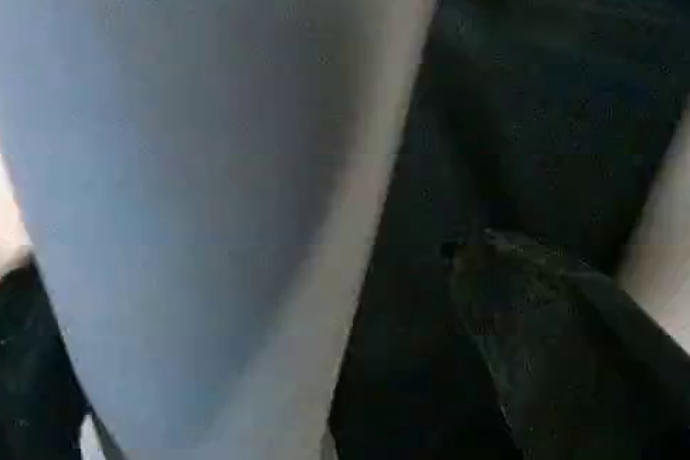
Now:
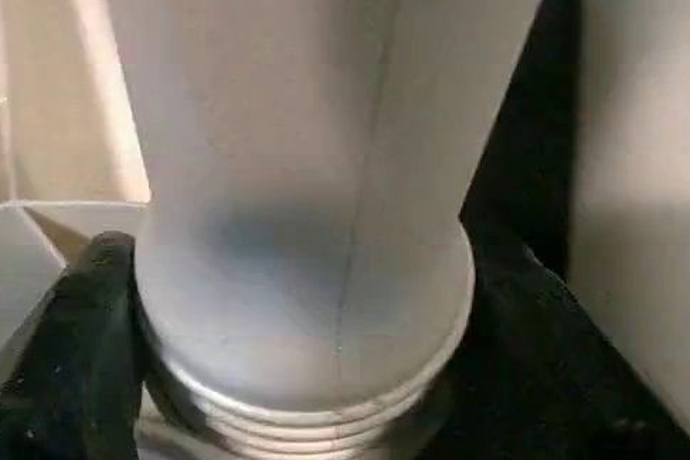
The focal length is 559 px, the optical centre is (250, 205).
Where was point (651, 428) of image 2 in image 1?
on the gripper
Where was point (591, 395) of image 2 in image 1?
on the gripper
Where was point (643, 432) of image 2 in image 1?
on the gripper
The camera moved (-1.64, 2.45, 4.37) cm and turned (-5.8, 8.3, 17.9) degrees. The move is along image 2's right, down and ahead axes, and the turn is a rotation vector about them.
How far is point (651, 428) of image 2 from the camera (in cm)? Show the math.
Match in image 1: it moves with the camera, so can't triangulate
Depth by eye ≈ 5.5 cm
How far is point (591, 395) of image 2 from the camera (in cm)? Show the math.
Match in image 1: it moves with the camera, so can't triangulate
Depth by eye ≈ 6.0 cm
